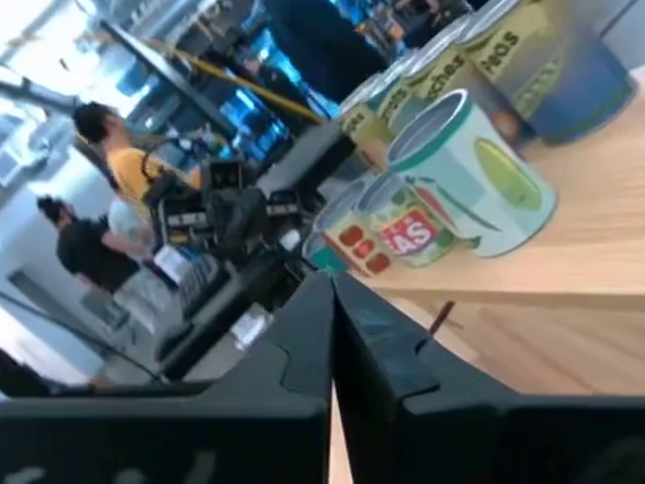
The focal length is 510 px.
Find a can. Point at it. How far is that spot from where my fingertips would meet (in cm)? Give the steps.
Where the fingertips would meet: pixel (335, 291), depth ≈ 10.9 cm
Can: pixel (452, 156), depth ≈ 28.1 cm
Ahead = object depth - fingertip depth = 28.1 - 10.9 = 17.2 cm
Right of the fingertips ≈ 8.1 cm
Down from the fingertips ≈ -4.5 cm
Total distance = √(ahead² + right² + down²) = √(17.2² + 8.1² + (-4.5)²) = 19.5 cm
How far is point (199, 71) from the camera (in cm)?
139.4
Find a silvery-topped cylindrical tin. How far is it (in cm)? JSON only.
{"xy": [409, 230], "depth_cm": 35.3}
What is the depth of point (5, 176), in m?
4.340
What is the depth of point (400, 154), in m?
0.317
